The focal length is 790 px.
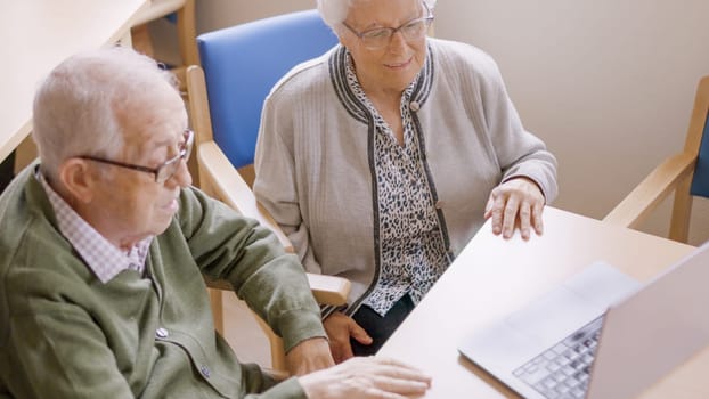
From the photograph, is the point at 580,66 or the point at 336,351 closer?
the point at 336,351

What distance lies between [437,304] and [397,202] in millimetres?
417

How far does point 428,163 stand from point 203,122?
1.90ft

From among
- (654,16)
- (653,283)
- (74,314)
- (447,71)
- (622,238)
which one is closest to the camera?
(653,283)

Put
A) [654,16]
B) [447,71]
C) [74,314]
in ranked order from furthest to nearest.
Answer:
[654,16]
[447,71]
[74,314]

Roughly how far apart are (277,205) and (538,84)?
1.10 metres

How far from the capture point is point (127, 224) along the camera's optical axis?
1131 millimetres

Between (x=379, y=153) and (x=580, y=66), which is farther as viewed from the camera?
(x=580, y=66)

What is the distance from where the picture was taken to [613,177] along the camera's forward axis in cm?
242

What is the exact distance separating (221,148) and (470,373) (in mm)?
1017

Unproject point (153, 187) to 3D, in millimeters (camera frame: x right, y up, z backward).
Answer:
(-286, 17, -1123)

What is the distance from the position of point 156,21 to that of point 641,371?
2.55 m

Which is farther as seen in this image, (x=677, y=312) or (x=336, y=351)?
(x=336, y=351)

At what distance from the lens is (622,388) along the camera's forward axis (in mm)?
1021

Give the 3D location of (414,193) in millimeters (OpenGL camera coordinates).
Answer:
(126, 13, -1661)

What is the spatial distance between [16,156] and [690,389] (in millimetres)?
2355

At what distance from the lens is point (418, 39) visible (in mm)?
1575

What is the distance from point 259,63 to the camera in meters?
1.93

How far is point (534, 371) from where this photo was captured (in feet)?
3.65

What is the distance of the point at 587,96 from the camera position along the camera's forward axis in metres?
2.35

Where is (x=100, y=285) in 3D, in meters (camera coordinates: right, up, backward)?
(-0.36, -0.12, -1.12)

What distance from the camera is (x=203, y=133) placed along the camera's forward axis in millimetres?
1903

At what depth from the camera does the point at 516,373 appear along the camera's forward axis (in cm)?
111
